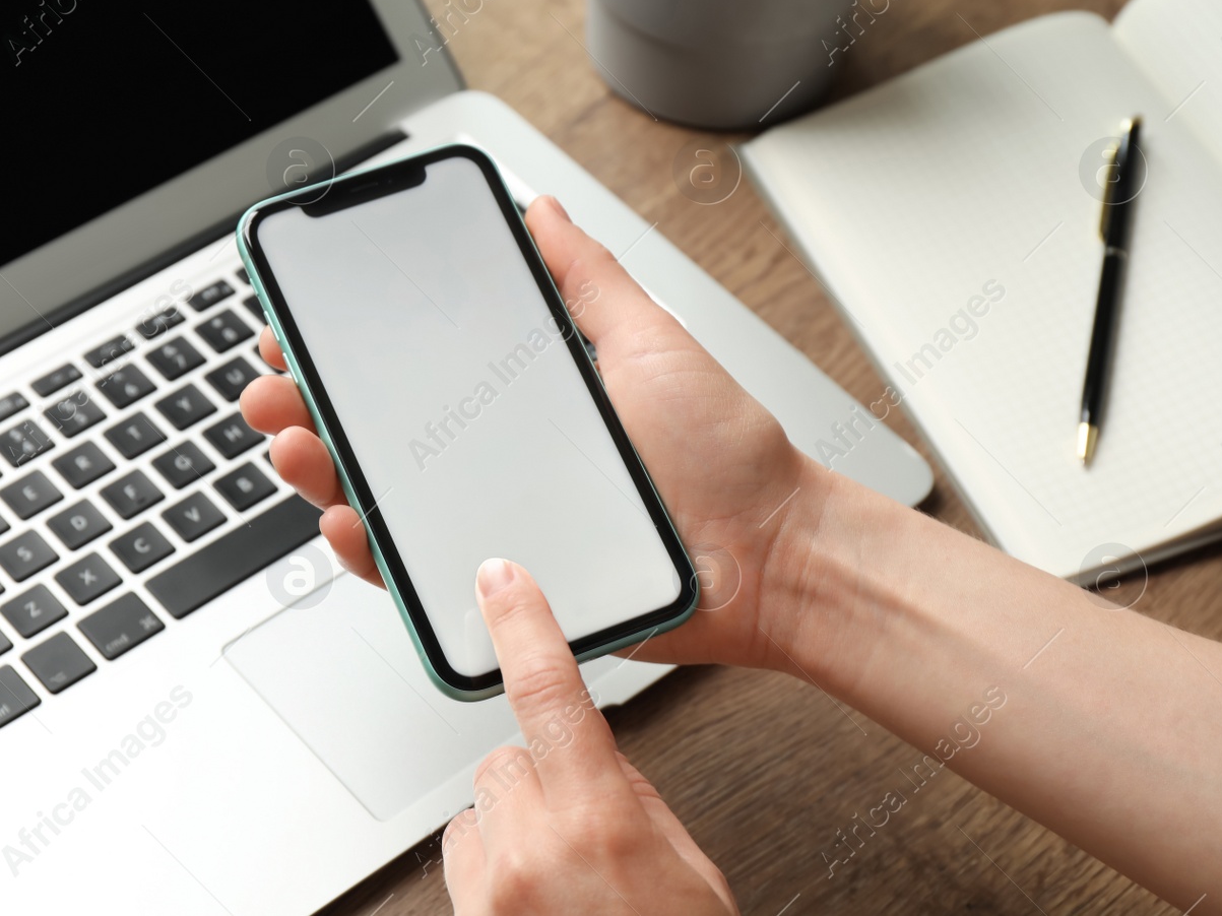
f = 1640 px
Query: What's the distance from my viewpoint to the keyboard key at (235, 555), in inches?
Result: 19.7
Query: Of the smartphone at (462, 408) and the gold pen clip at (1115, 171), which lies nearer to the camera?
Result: smartphone
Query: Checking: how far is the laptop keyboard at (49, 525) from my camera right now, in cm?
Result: 49.5
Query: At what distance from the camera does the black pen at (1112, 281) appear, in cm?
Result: 56.3
